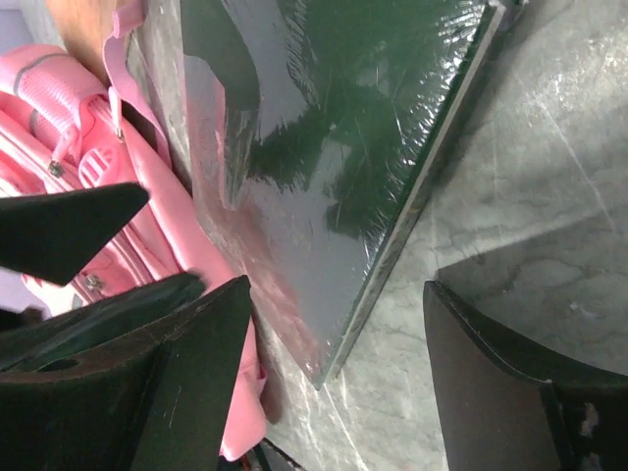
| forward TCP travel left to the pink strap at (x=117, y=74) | 19.0 centimetres |
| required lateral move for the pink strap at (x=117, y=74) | Left |
